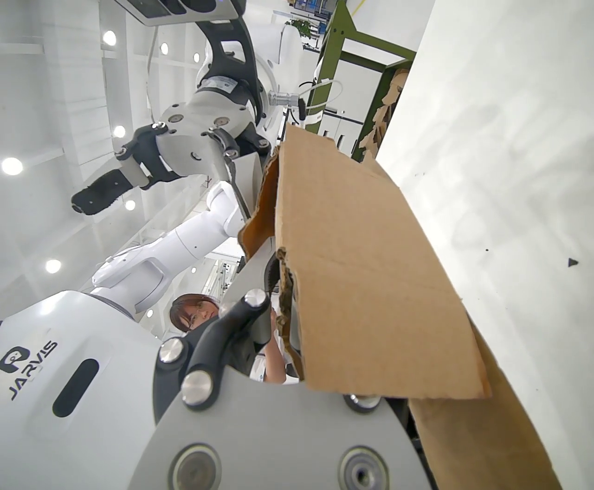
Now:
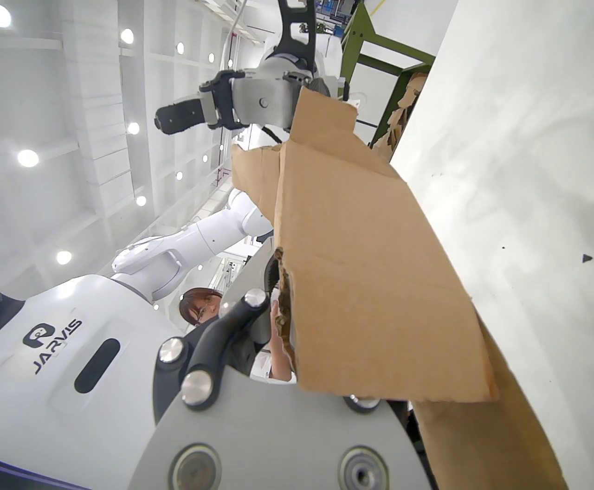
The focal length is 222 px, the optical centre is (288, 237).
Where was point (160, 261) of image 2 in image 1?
[141, 271]
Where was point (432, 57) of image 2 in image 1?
[413, 53]
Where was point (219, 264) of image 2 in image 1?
[212, 266]
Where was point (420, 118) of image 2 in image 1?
[403, 116]
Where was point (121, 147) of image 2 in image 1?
[108, 151]
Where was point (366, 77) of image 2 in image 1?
[349, 74]
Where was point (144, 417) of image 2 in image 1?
[126, 438]
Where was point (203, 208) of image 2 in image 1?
[194, 209]
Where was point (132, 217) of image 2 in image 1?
[122, 222]
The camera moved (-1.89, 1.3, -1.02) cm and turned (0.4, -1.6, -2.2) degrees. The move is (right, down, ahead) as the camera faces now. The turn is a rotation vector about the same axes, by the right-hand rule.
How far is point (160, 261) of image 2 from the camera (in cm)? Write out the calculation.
Match in image 1: (141, 271)
Lens distortion: small
With the camera's turn undone = (141, 271) rotated by (-0.4, 1.6, 2.2) degrees = (148, 267)
Shift in x = 148 − 160 = -12 px
Pixels from centre = 148 − 288 = -140 px
Depth = (focal length × move right − pixels from centre × move ahead) ÷ shift = (222 × (-1.89) − (-140) × (-1.02)) ÷ (-12) = (-419.58 − 142.8) ÷ (-12) = -562.38 ÷ (-12) = 46.9 cm
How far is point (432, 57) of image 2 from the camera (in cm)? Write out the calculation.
Match in image 1: (413, 53)
Lens distortion: too large to triangulate
Depth by eye ≈ 62.5 cm
